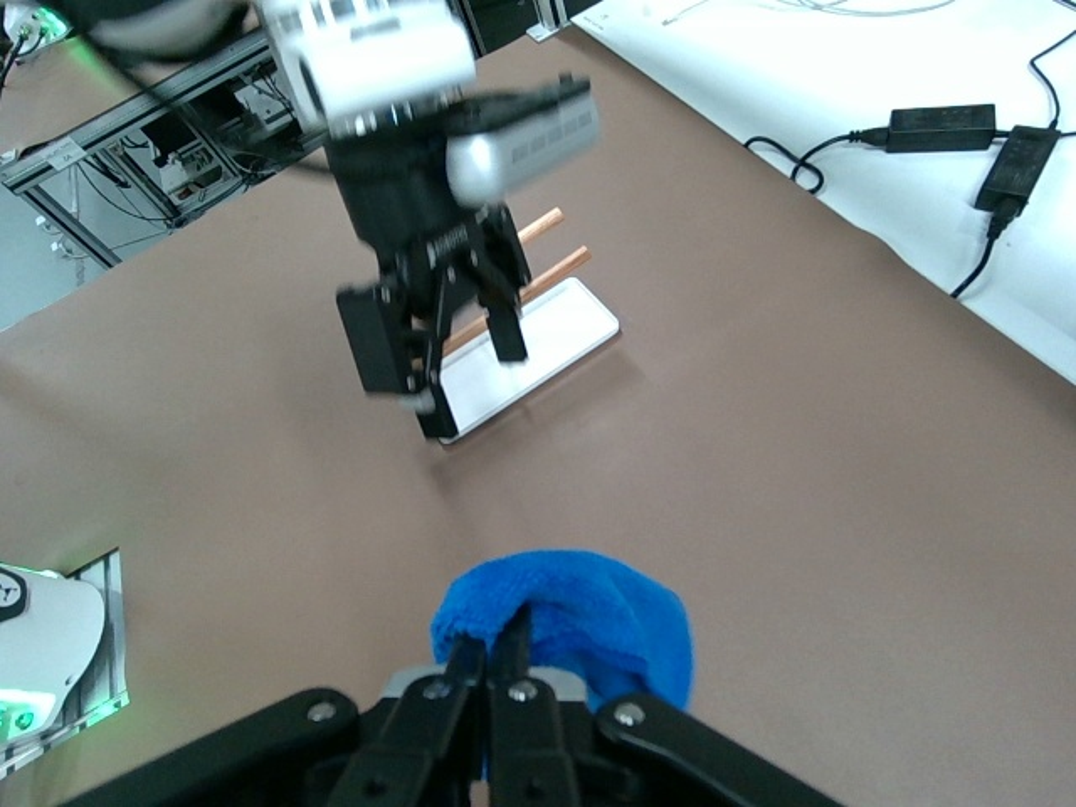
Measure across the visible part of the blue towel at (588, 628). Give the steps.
Real size ≈ 6.4 cm
Endpoints: (449, 588), (691, 659)
Size in pixels = √((691 − 449)² + (659 − 588)²) = 252 px
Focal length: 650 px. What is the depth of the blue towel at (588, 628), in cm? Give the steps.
Depth = focal length × real size / size in pixels = 650 × 6.4 / 252 = 16.5 cm
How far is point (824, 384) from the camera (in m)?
0.63
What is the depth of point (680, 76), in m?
0.95
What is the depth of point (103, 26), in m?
0.35
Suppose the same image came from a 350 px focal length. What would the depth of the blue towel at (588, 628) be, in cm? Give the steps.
Depth = focal length × real size / size in pixels = 350 × 6.4 / 252 = 8.9 cm
